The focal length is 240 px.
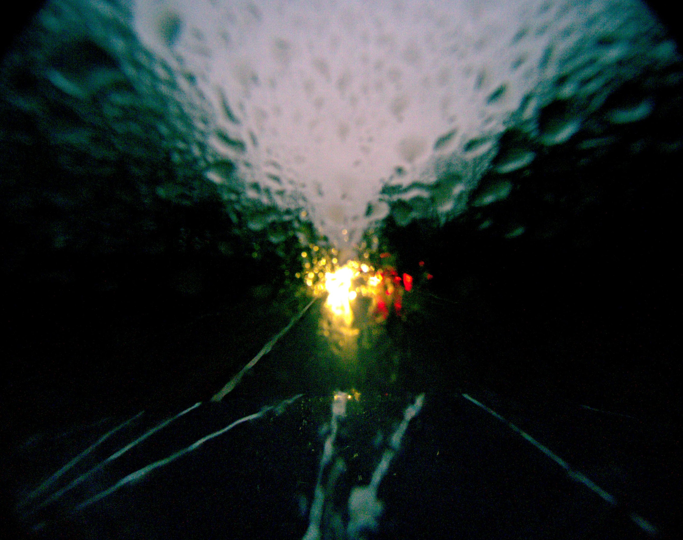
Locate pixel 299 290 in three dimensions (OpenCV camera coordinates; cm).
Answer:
(-402, 168, 2257)

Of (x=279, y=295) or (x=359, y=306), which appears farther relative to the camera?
(x=279, y=295)

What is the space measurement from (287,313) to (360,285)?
16.0 meters

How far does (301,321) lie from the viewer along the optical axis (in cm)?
806

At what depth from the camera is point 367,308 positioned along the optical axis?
10.3 metres

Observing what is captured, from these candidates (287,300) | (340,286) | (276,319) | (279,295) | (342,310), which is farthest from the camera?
(340,286)

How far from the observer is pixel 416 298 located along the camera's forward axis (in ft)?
44.8

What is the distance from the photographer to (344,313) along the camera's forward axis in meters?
9.48

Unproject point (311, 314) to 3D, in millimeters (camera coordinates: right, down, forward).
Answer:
(-1230, 1616, 9345)

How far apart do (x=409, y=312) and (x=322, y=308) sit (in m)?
3.70

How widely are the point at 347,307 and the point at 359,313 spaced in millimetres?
1450

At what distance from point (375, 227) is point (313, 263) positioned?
21.4 metres

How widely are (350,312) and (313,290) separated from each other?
12.1 meters

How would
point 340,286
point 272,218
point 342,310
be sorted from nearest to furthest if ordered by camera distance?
point 342,310, point 340,286, point 272,218

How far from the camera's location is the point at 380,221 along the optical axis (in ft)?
232

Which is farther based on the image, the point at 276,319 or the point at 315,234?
the point at 315,234

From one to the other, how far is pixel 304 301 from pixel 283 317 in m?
4.49

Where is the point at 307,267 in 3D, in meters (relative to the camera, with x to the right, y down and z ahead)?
(-9.80, -1.45, 67.45)

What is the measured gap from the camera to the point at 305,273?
186 ft

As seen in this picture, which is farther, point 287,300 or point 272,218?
point 272,218

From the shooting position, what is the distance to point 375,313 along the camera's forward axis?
30.0ft

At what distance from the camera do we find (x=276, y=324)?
8.01 metres

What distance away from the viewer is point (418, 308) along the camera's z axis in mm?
10004
